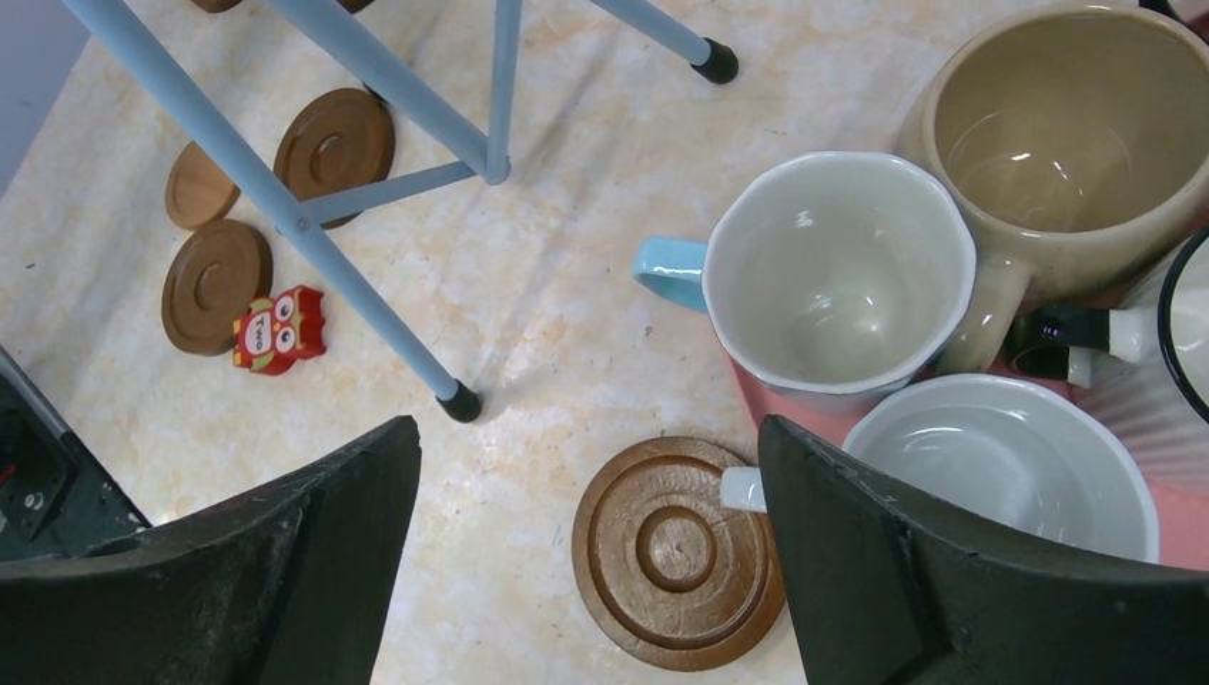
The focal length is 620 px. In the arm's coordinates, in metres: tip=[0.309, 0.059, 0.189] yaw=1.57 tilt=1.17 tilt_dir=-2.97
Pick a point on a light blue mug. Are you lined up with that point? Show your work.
Light blue mug: pixel (829, 277)
Going straight down, the gripper lands at: (720, 476)
Error right in the picture ≈ 0.059 m
Error up in the picture ≈ 0.088 m
Picture right, in the arm's axes = (cos(yaw), sin(yaw)) = (cos(1.57), sin(1.57)) = (0.001, 1.000)
Picture up, in the arm's axes = (-sin(yaw), cos(yaw)) = (-1.000, 0.001)
Move = error right × picture right + error up × picture up = 0.059 × (0.001, 1.000) + 0.088 × (-1.000, 0.001) = (-0.088, 0.059) m
Target = tip + move = (0.309, 0.059) + (-0.088, 0.059) = (0.221, 0.118) m
Distance to move = √((-0.088)² + 0.059²) = 0.106 m
Lined up (within 0.02 m)? 0.106 ≥ 0.02, so no
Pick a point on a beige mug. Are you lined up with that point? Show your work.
Beige mug: pixel (1055, 127)
Going straight down, the gripper lands at: (720, 476)
Error right in the picture ≈ 0.154 m
Error up in the picture ≈ 0.137 m
Picture right, in the arm's axes = (cos(yaw), sin(yaw)) = (cos(1.57), sin(1.57)) = (0.001, 1.000)
Picture up, in the arm's axes = (-sin(yaw), cos(yaw)) = (-1.000, 0.001)
Move = error right × picture right + error up × picture up = 0.154 × (0.001, 1.000) + 0.137 × (-1.000, 0.001) = (-0.137, 0.154) m
Target = tip + move = (0.309, 0.059) + (-0.137, 0.154) = (0.172, 0.213) m
Distance to move = √((-0.137)² + 0.154²) = 0.206 m
Lined up (within 0.02 m)? 0.206 ≥ 0.02, so no
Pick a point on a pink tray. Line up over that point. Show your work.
Pink tray: pixel (1181, 507)
Going straight down, the gripper lands at: (720, 476)
Error right in the picture ≈ 0.179 m
Error up in the picture ≈ -0.016 m
Picture right, in the arm's axes = (cos(yaw), sin(yaw)) = (cos(1.57), sin(1.57)) = (0.001, 1.000)
Picture up, in the arm's axes = (-sin(yaw), cos(yaw)) = (-1.000, 0.001)
Move = error right × picture right + error up × picture up = 0.179 × (0.001, 1.000) + (-0.016) × (-1.000, 0.001) = (0.016, 0.179) m
Target = tip + move = (0.309, 0.059) + (0.016, 0.179) = (0.325, 0.238) m
Distance to move = √(0.016² + 0.179²) = 0.180 m
Lined up before moving (within 0.02 m)? 0.180 ≥ 0.02, so no
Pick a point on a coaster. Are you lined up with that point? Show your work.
Coaster: pixel (220, 274)
Going straight down, the gripper lands at: (720, 476)
Error right in the picture ≈ -0.383 m
Error up in the picture ≈ 0.162 m
Picture right, in the arm's axes = (cos(yaw), sin(yaw)) = (cos(1.57), sin(1.57)) = (0.001, 1.000)
Picture up, in the arm's axes = (-sin(yaw), cos(yaw)) = (-1.000, 0.001)
Move = error right × picture right + error up × picture up = -0.383 × (0.001, 1.000) + 0.162 × (-1.000, 0.001) = (-0.162, -0.383) m
Target = tip + move = (0.309, 0.059) + (-0.162, -0.383) = (0.147, -0.324) m
Distance to move = √((-0.162)² + (-0.383)²) = 0.416 m
Lined up (within 0.02 m)? 0.416 ≥ 0.02, so no
